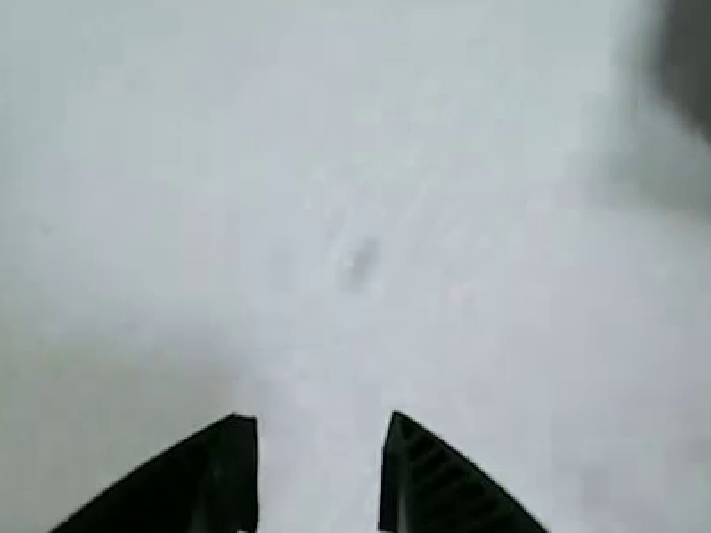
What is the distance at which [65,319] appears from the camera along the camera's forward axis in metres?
0.192

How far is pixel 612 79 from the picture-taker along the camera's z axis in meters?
0.235

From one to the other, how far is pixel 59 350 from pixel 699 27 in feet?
0.655

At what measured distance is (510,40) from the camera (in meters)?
0.240

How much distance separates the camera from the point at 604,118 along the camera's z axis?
0.229 metres

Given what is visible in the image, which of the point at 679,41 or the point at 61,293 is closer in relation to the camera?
the point at 61,293

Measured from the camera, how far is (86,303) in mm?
194

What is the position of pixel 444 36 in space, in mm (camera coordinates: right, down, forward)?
(25, -66, 239)

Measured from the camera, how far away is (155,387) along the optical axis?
18.5 cm

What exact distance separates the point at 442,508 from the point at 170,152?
0.455 feet

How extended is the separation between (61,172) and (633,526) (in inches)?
6.47

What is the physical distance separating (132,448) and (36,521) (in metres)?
0.026

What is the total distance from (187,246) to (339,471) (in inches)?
2.70

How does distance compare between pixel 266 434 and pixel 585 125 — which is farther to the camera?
pixel 585 125

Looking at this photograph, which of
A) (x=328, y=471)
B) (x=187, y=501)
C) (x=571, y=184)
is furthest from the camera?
(x=571, y=184)

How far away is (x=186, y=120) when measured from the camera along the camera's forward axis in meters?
0.220

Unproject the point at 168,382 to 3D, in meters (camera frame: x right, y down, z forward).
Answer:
(-0.044, 0.027, 0.186)

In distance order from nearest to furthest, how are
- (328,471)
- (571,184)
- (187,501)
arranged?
1. (187,501)
2. (328,471)
3. (571,184)

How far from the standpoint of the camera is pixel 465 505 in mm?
109

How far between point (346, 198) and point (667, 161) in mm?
86

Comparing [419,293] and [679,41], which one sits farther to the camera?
[679,41]

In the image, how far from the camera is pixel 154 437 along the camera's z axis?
18.0 centimetres

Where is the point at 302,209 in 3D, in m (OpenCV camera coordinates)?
(-0.014, -0.015, 0.210)
